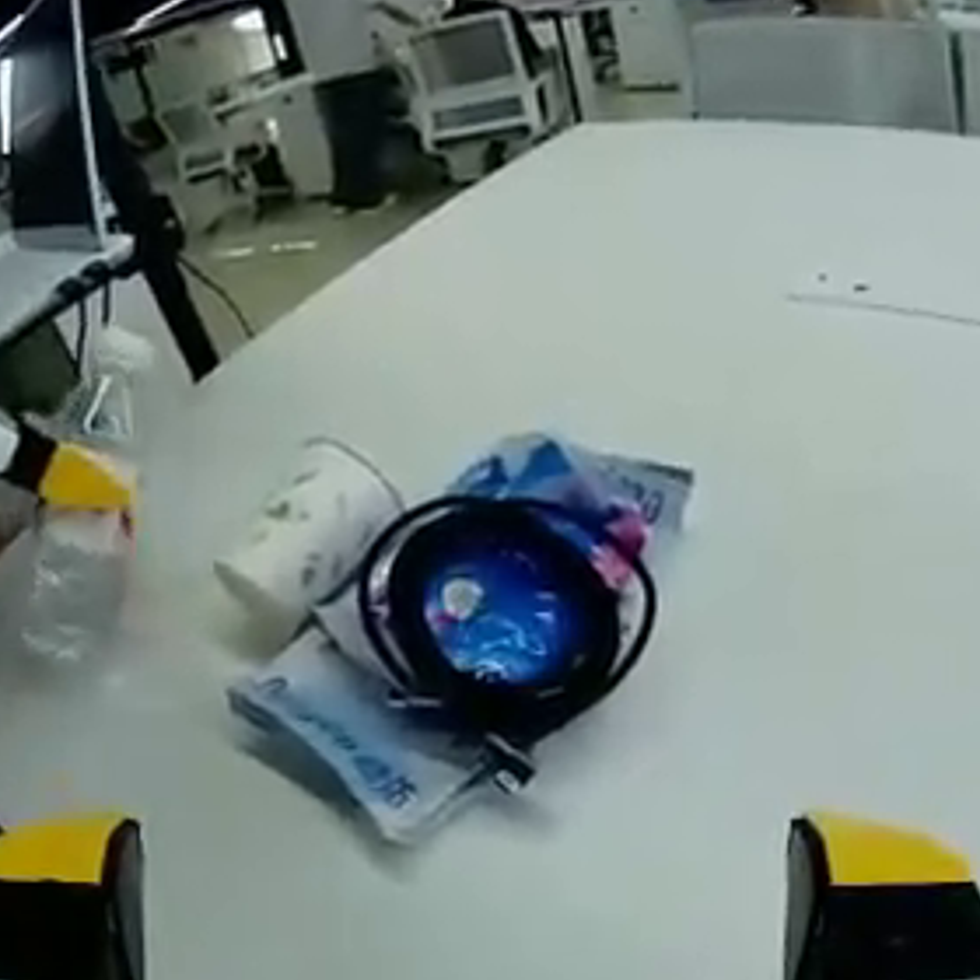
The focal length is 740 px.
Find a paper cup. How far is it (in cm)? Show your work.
Location: (313, 533)
Endpoints: (246, 606), (365, 464)
Apparent size = √((365 − 246)² + (606 − 464)²) = 185 px
Real size ≈ 8.8 cm
Depth = focal length × real size ÷ apparent size = 740 × 8.8 ÷ 185 = 35.2 cm
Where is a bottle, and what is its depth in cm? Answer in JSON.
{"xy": [78, 579], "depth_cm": 33.5}
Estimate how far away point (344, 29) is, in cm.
313.2
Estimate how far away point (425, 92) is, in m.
2.839
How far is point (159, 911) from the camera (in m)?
0.249
